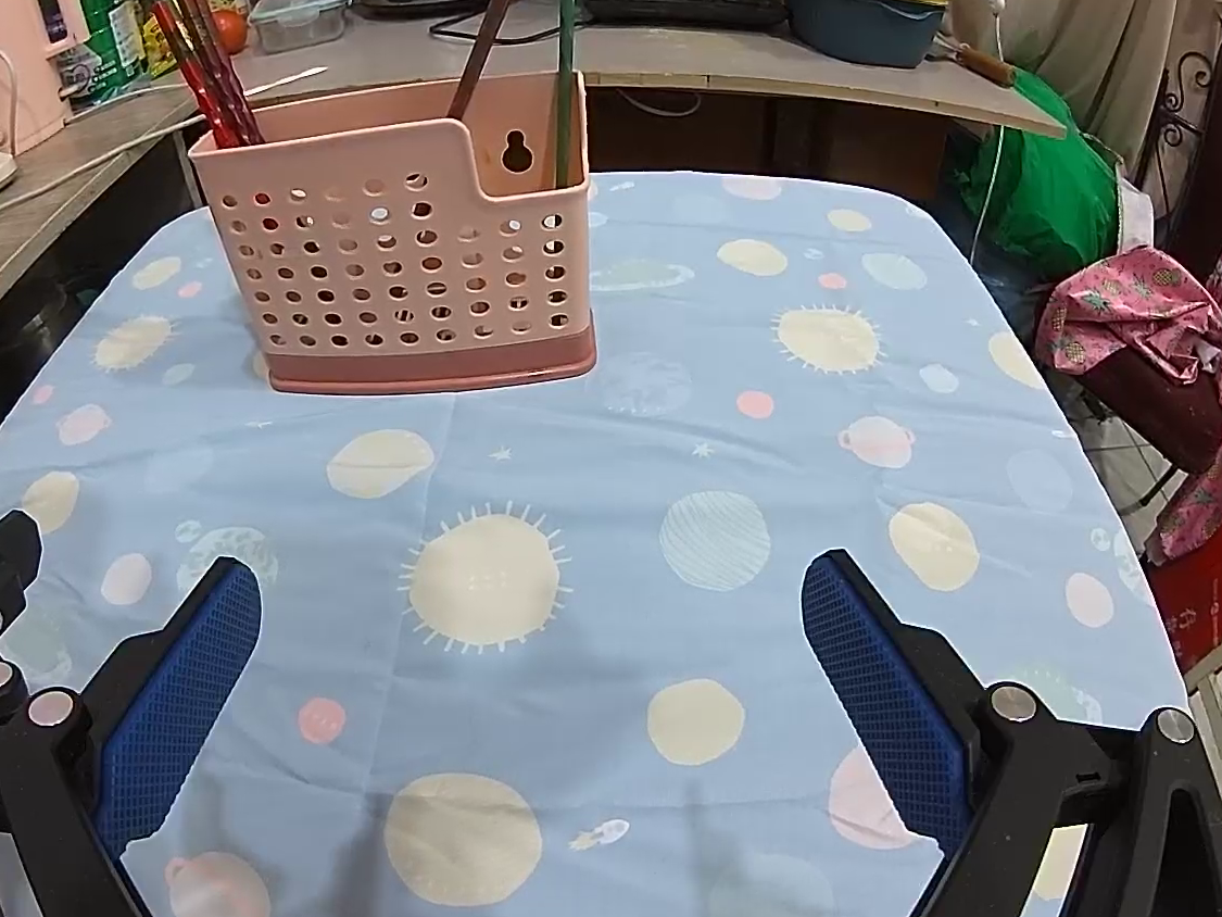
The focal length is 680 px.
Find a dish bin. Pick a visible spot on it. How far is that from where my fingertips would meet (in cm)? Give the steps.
Where the fingertips would meet: at (538, 563), depth ≈ 12.9 cm
Dish bin: at (404, 247), depth ≈ 30.0 cm
Ahead = object depth − fingertip depth = 30.0 − 12.9 = 17.1 cm
Right of the fingertips ≈ -6.0 cm
Down from the fingertips ≈ -9.6 cm
Total distance = √(ahead² + right² + down²) = √(17.1² + (-6.0)² + (-9.6)²) = 20.5 cm
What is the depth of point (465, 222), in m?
0.293
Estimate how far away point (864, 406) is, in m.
0.319
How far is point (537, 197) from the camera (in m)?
0.287
